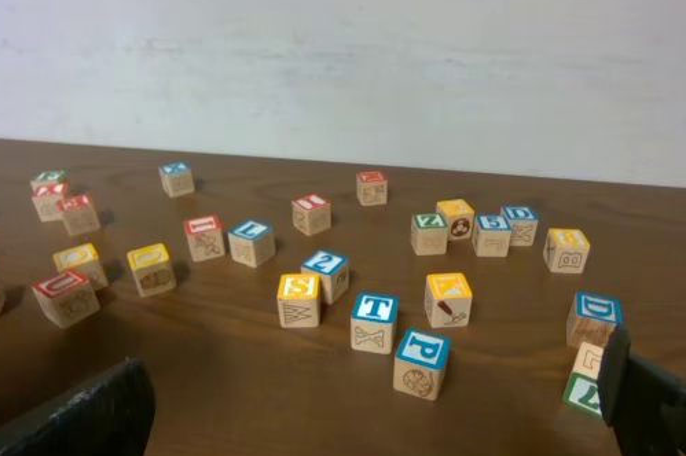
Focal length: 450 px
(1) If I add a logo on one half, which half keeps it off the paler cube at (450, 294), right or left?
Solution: Left.
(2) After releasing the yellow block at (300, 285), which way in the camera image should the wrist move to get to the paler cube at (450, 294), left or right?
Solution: Right.
